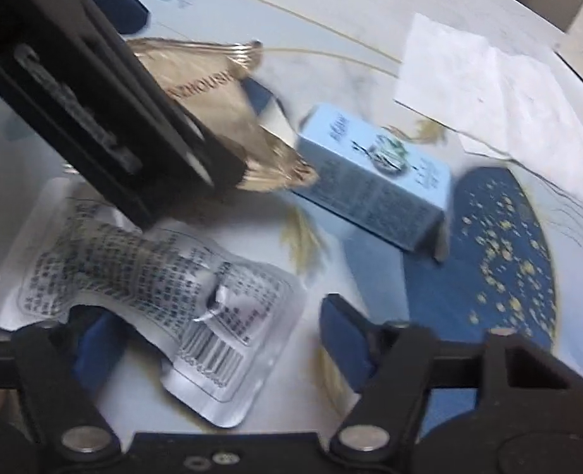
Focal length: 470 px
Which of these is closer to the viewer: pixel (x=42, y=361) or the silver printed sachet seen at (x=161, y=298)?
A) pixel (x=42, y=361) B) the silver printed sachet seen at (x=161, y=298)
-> A
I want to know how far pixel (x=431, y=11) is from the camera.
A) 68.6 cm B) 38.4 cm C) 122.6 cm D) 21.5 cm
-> B
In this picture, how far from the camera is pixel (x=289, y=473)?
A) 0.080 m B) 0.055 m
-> B
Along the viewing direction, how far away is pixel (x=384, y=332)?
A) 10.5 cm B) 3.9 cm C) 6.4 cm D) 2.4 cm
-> A
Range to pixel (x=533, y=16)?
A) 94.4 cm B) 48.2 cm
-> B
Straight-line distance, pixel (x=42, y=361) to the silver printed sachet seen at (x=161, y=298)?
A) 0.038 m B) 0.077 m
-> B
